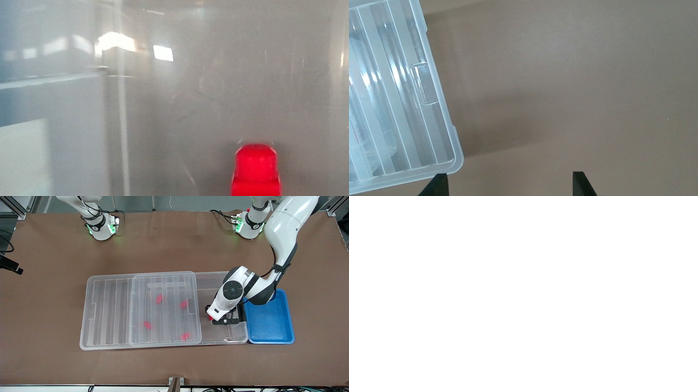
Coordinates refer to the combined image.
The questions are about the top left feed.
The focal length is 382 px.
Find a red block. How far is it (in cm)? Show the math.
Location: (257, 191)
Endpoints: (230, 191), (280, 191)
Apparent span = 280 - 230 = 50 px
True span ≈ 3.1 cm
Depth = focal length · true span / apparent span = 382 · 3.1 / 50 = 23.7 cm
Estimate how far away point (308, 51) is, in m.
0.26
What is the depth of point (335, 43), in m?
0.25
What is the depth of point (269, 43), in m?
0.26
